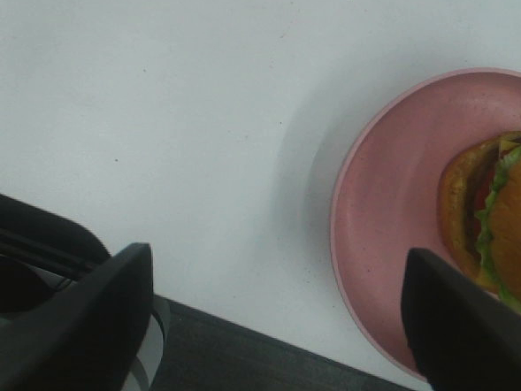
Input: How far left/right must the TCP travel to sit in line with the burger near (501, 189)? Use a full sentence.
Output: The TCP must translate sideways to align with the burger near (501, 189), by 12.1 centimeters right.
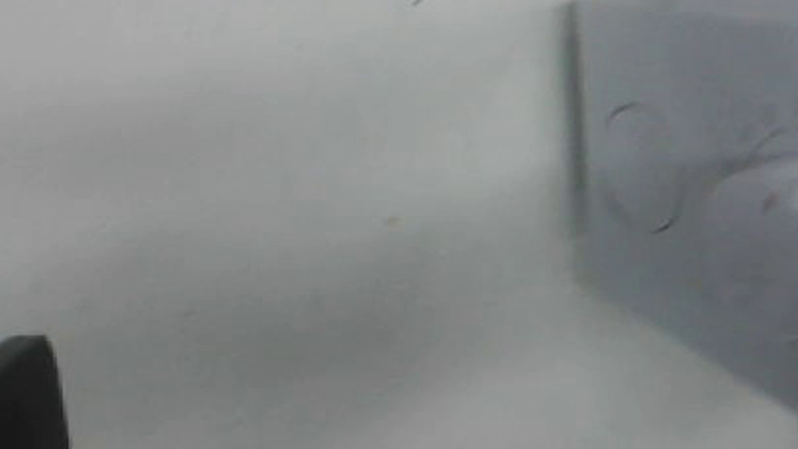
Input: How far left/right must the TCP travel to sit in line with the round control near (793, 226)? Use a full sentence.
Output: The TCP must translate sideways to align with the round control near (793, 226), by 8.0 centimeters right.
